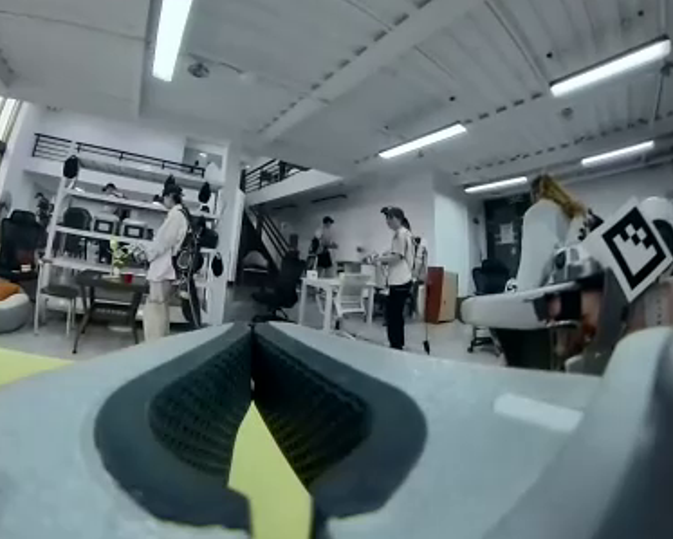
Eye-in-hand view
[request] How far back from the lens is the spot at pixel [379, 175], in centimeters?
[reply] roughly 562.0 cm
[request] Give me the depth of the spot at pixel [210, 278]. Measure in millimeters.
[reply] roughly 3345 mm
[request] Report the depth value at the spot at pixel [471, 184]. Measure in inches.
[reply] roughly 211.5 in
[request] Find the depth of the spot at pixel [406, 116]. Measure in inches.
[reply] roughly 129.7 in
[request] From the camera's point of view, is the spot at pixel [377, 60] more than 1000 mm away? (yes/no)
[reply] yes
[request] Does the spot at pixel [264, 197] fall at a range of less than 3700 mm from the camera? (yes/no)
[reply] no
